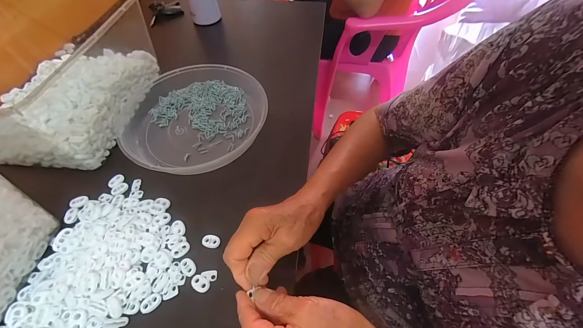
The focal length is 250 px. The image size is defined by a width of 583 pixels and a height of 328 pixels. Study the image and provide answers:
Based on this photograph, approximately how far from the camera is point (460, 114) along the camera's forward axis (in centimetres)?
24.2

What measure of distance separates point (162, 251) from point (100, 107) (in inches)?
9.37

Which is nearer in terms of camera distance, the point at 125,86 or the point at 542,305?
the point at 542,305

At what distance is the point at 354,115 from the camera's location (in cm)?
87.8

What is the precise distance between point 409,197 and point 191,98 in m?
0.405

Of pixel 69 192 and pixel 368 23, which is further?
pixel 368 23

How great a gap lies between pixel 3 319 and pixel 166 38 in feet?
2.102

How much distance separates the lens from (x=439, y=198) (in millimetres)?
249

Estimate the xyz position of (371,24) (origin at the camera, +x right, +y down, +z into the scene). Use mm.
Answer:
(280, -488, 867)

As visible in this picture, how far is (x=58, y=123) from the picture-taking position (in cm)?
35.3

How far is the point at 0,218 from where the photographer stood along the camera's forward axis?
0.261 metres

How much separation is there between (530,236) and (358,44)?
0.964 metres

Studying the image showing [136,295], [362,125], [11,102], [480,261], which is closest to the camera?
[480,261]

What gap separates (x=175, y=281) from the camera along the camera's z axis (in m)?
0.287

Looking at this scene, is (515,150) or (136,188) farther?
(136,188)

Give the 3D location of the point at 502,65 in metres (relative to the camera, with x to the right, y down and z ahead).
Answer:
(0.171, -0.080, 0.200)

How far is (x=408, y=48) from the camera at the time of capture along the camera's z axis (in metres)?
1.115

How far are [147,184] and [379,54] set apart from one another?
1048 millimetres

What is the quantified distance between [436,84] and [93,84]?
1.561ft

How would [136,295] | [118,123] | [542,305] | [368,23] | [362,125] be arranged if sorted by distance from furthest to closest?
[368,23] > [118,123] > [362,125] > [136,295] > [542,305]

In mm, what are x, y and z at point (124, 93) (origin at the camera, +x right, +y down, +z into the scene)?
(-280, -119, 414)

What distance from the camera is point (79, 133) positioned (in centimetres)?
34.6

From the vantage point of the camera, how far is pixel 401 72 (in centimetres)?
122.3
